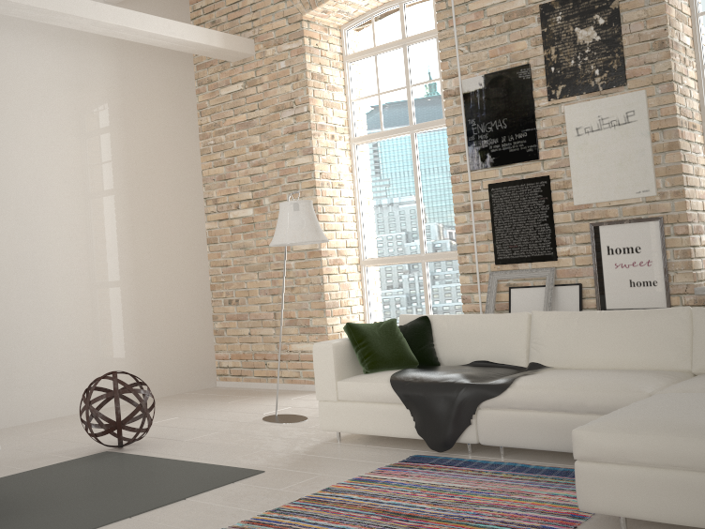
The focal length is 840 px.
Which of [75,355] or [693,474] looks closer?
[693,474]

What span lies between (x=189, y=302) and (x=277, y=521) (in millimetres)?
5255

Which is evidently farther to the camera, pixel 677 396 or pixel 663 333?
pixel 663 333

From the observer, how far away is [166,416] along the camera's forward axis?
7147mm

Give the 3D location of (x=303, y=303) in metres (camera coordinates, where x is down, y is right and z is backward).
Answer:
(0.39, -0.50, -8.45)

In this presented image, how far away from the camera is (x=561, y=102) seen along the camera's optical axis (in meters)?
6.95

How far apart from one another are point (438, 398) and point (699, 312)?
1542 millimetres

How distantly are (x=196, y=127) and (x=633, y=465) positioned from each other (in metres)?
6.68

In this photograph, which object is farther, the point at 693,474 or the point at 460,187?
the point at 460,187

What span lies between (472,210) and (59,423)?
4017 mm

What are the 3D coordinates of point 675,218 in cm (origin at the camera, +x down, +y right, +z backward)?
(-34, 228, -654)

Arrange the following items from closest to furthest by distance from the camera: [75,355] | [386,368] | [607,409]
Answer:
1. [607,409]
2. [386,368]
3. [75,355]

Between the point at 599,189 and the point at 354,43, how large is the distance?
3.24m

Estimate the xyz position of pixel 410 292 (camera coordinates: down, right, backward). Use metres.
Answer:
(0.27, 0.55, -8.57)

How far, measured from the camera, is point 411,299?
28.1 feet

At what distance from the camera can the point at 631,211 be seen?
264 inches

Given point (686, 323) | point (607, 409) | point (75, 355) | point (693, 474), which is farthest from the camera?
point (75, 355)

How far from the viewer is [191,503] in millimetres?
4262

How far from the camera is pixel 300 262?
333 inches

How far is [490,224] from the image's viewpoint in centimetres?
731

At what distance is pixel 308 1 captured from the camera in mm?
8277

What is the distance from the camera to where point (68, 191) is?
7660 millimetres

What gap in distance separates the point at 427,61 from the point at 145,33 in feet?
9.03
